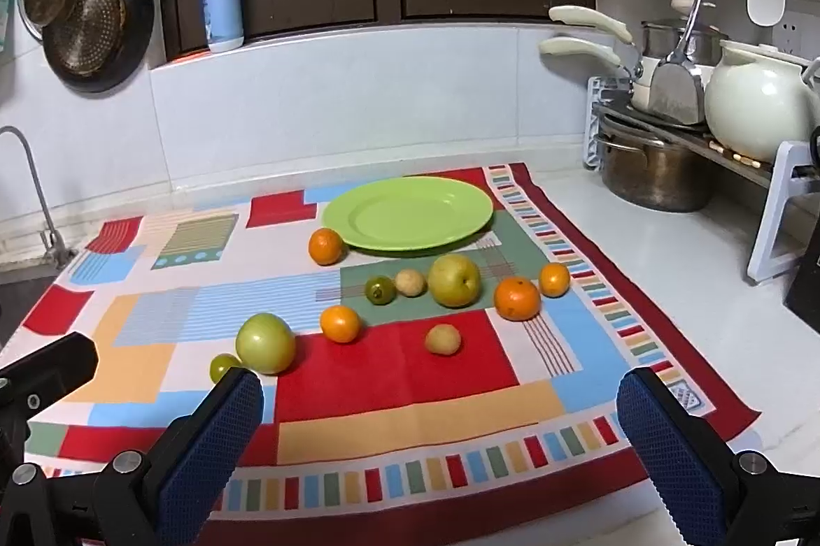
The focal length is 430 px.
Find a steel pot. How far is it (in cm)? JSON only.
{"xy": [650, 172], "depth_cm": 56.2}
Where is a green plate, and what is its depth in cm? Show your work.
Location: (405, 212)
Endpoints: (323, 223), (492, 205)
Apparent size = sqrt((492 - 323)^2 + (223 - 205)^2) = 170 px
Real size: about 21.9 cm
Depth = focal length * real size / apparent size = 430 * 21.9 / 170 = 55.4 cm
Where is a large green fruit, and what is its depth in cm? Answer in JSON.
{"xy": [265, 342], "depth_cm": 30.8}
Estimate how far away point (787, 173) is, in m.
0.327
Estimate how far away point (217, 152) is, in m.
0.612
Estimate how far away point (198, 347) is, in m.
0.351
